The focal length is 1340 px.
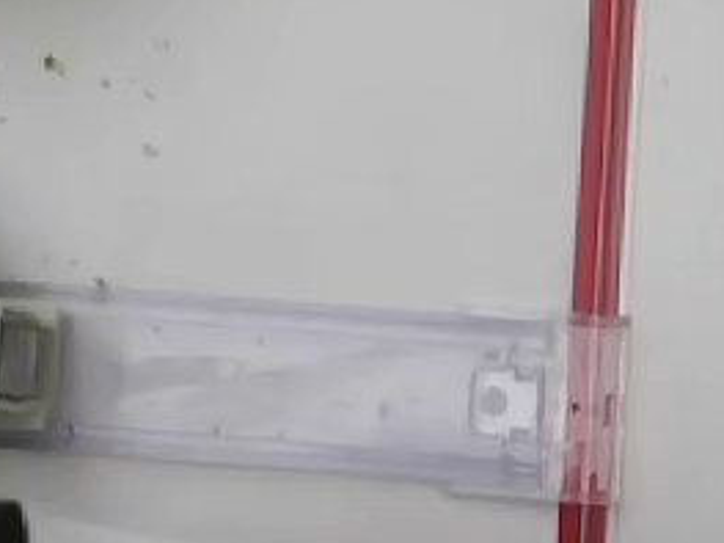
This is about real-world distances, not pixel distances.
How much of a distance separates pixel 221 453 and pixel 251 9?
96mm

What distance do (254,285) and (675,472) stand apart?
9.7 cm

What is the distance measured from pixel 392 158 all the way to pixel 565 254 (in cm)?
4.3

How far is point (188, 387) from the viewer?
0.289 metres

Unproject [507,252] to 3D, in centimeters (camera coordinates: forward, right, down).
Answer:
(28.6, 3.1, -0.4)

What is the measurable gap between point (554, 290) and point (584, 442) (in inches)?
1.28

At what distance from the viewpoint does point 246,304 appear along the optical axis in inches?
11.42

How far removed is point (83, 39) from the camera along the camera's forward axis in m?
0.301

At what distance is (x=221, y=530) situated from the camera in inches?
11.20

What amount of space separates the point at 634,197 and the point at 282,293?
0.257 ft

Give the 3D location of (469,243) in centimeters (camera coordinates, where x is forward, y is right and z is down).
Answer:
(28.7, 2.3, -0.6)

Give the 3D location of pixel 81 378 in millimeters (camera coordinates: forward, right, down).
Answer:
(291, -58, 22)

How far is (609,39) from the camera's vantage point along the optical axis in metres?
0.290

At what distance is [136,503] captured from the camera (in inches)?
11.30

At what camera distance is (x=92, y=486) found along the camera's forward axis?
0.288 meters

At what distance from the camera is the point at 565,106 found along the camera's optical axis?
0.949 feet

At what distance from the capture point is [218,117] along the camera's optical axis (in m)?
0.296
